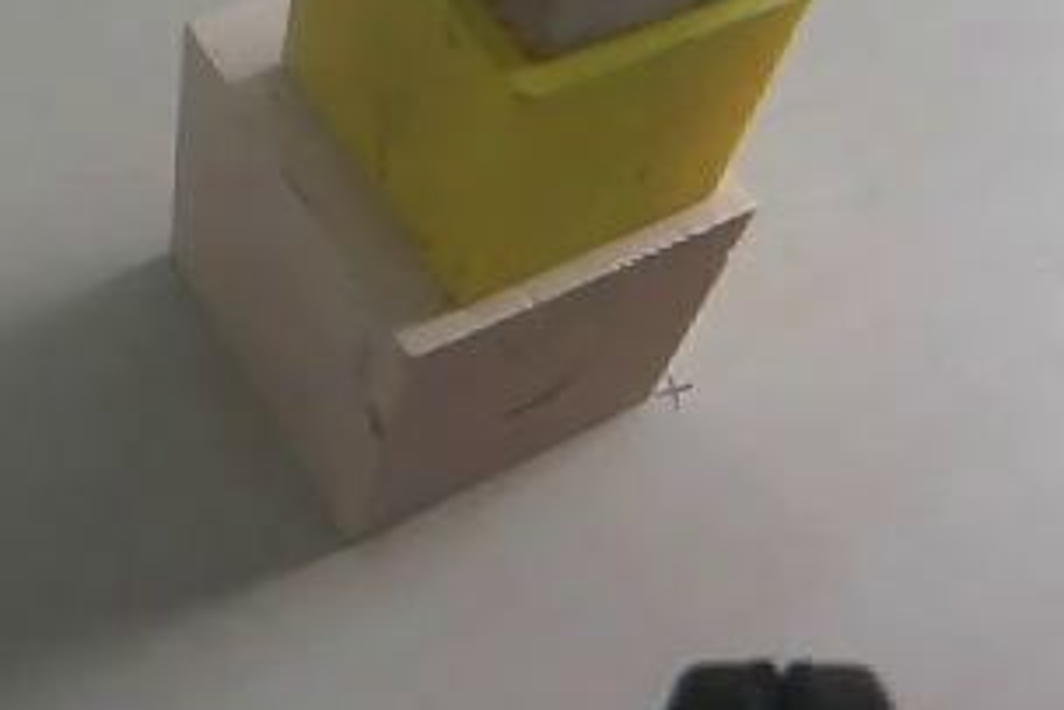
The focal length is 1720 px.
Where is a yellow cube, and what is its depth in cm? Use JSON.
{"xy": [516, 159], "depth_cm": 26.9}
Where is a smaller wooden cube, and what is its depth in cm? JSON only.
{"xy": [407, 396], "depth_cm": 30.6}
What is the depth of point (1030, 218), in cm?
46.8
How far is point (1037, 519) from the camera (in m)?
0.42
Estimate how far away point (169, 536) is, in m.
0.35
